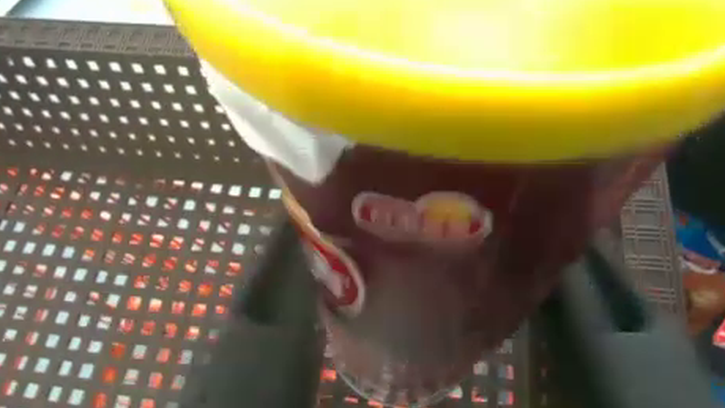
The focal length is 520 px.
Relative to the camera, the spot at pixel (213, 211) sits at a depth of 0.28 meters.
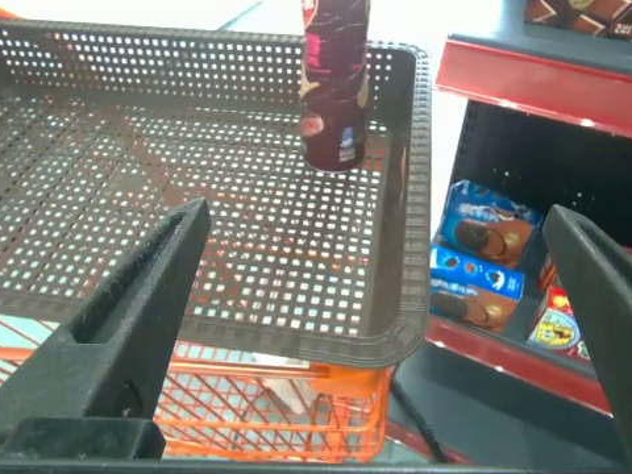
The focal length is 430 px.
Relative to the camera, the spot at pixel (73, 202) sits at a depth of 0.43 meters.
